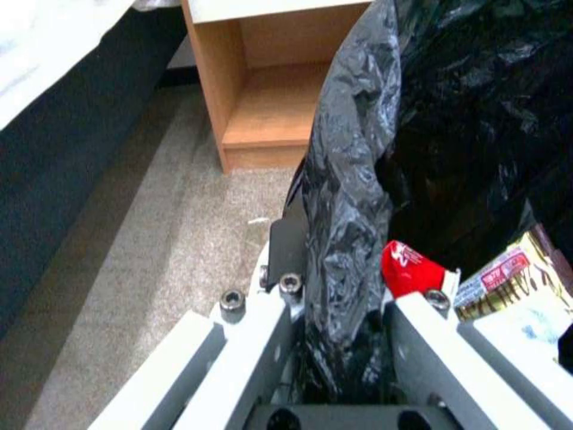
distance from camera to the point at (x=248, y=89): 83.8 cm
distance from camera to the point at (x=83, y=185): 44.0 cm
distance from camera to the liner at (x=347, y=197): 8.7 cm
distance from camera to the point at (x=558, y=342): 20.3 cm
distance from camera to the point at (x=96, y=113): 46.1 cm
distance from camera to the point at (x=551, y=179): 20.0 cm
